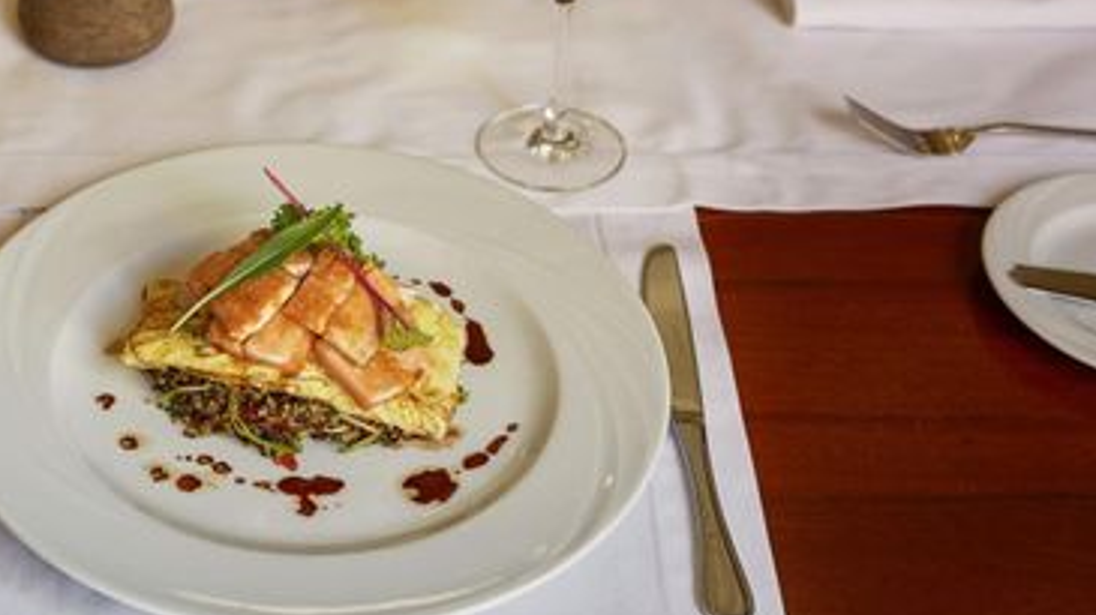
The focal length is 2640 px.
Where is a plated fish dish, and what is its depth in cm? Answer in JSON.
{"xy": [298, 343], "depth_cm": 106.7}
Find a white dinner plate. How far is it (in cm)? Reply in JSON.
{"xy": [226, 493], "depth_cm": 105.4}
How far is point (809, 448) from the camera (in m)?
1.102
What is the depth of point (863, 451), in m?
1.101
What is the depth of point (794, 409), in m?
1.120
